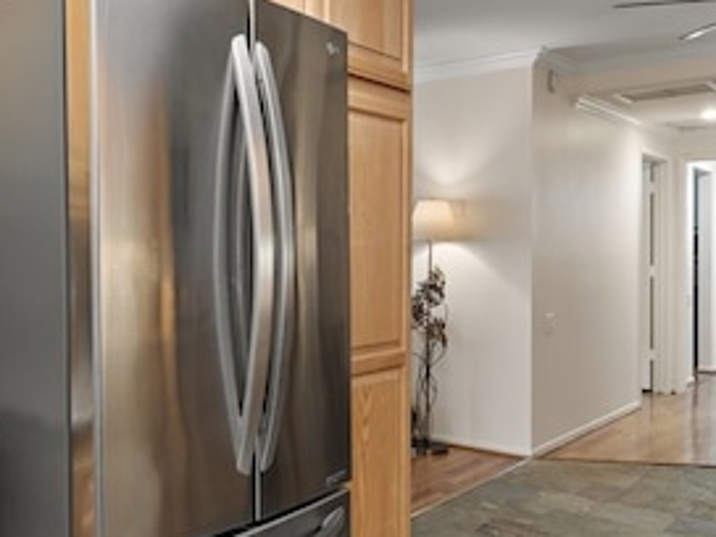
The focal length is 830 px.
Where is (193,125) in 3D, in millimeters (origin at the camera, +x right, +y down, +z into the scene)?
(-304, -264, 1487)

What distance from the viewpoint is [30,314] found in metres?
1.42

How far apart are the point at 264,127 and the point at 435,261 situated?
4314 millimetres

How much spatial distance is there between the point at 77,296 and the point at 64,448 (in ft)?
0.90

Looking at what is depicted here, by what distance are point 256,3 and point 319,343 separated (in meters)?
0.73

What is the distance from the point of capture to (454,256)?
5.81m

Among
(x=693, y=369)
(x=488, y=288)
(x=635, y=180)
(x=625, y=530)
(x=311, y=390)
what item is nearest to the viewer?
(x=311, y=390)

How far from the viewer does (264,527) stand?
167 centimetres

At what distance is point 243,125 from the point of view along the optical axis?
61.6 inches

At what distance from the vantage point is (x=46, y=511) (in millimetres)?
1415

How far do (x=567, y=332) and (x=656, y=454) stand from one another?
0.91 metres

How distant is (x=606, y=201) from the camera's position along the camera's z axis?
6.71 meters

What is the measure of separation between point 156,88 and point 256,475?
0.78m

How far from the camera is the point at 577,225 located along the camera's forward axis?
6.19 metres

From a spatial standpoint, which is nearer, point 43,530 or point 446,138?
point 43,530

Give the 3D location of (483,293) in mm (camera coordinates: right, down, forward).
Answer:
(761, 161, 5682)

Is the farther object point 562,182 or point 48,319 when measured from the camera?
point 562,182

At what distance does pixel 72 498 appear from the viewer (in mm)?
1371

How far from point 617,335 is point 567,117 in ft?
6.11

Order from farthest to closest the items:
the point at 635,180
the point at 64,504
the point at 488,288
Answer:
the point at 635,180 > the point at 488,288 > the point at 64,504

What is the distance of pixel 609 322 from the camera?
6757 millimetres

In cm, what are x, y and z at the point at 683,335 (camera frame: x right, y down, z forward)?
(280, 60, 823)

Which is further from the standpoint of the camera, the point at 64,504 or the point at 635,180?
the point at 635,180
